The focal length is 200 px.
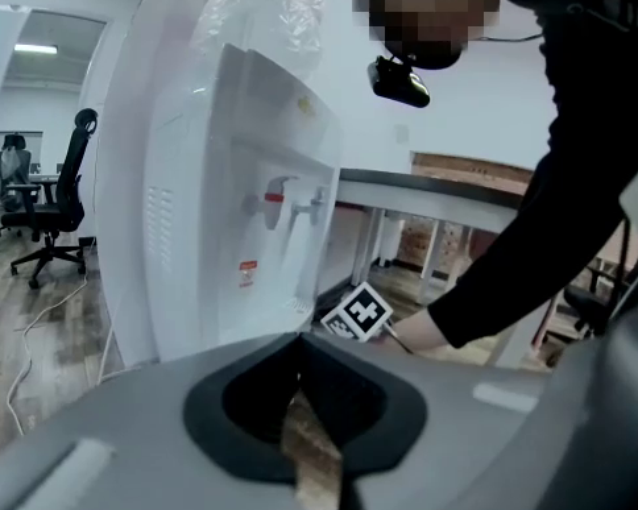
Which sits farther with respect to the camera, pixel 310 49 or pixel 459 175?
pixel 459 175

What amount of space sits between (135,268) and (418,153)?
2.59 metres

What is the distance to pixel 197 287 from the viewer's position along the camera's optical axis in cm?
20.1

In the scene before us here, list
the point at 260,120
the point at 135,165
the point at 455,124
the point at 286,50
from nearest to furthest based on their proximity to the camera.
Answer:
the point at 260,120 < the point at 286,50 < the point at 135,165 < the point at 455,124

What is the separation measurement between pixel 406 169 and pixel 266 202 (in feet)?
7.35

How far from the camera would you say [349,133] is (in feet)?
3.33

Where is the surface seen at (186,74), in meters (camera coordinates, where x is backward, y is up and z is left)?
(-0.162, 0.233, 0.166)

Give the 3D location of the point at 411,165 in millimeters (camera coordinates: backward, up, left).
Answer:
(-2093, 1006, -1096)

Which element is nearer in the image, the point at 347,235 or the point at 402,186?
the point at 402,186

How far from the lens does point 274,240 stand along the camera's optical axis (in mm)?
320

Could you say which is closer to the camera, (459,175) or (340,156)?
(340,156)

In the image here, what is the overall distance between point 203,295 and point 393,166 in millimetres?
2264

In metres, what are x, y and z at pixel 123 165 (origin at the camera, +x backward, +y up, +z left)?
(-0.256, 0.170, 0.380)

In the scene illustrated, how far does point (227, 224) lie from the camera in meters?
0.23

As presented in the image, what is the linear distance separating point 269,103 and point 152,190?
0.25 meters

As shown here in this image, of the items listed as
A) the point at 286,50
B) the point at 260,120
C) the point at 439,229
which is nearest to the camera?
the point at 260,120

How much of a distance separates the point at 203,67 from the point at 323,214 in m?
0.32

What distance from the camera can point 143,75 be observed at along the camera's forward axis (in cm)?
21.1

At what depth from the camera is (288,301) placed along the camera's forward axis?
0.41m

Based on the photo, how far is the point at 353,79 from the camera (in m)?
0.90

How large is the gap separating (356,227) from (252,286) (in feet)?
4.38

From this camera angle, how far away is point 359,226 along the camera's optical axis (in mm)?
1584

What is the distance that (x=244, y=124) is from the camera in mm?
175
